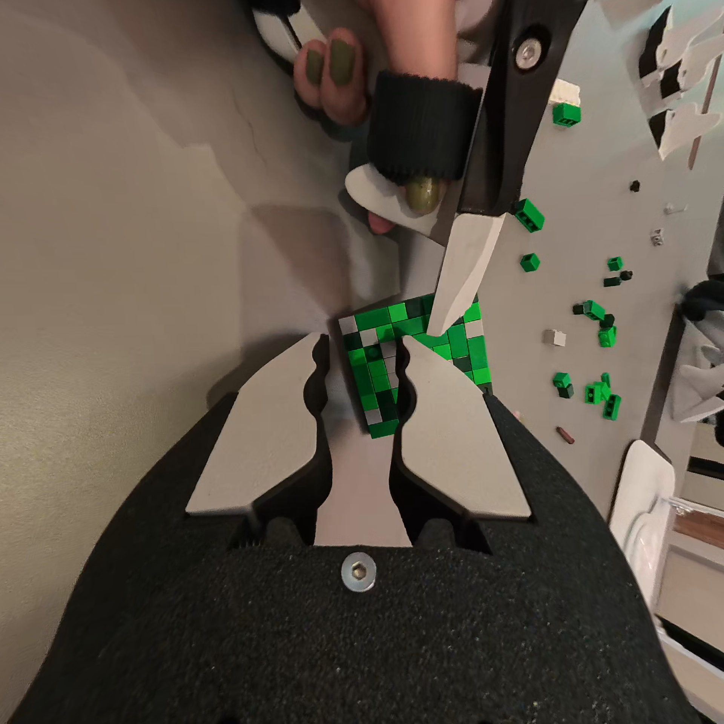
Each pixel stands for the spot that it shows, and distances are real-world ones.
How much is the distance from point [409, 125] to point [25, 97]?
approx. 118 millimeters
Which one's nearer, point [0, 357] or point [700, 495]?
point [0, 357]
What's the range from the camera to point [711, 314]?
approx. 371 millimeters
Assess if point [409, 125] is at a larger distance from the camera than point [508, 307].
no
